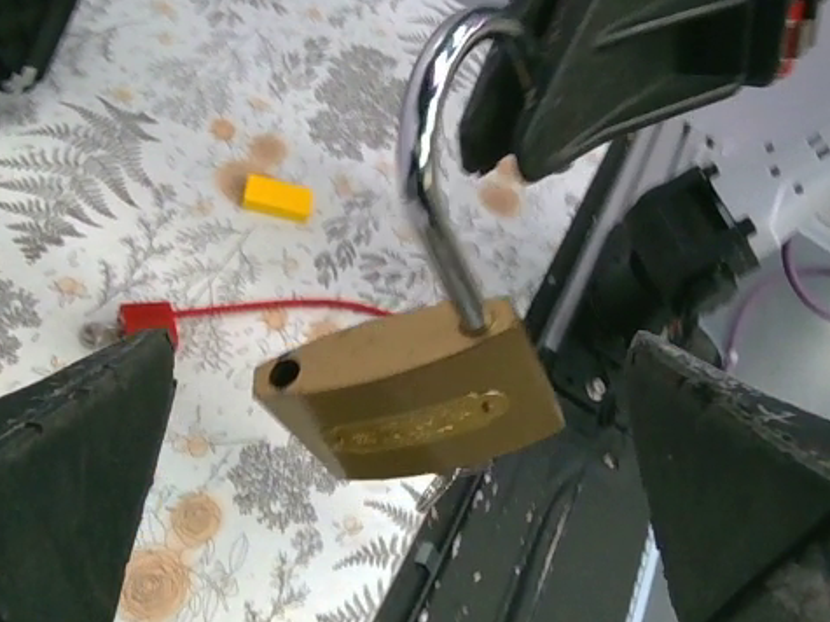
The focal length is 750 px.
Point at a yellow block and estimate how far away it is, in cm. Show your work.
Position in the image: (278, 200)
Endpoints: (245, 190), (311, 207)
Size in pixels = √((311 - 245)² + (207 - 190)²) = 68 px
Actual size ≈ 5.0 cm
Distance = focal length × actual size / size in pixels = 750 × 5.0 / 68 = 55.1 cm
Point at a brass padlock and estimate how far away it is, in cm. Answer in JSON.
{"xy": [413, 393], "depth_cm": 16.7}
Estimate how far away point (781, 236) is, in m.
0.487
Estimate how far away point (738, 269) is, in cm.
49.8
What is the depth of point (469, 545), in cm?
46.5
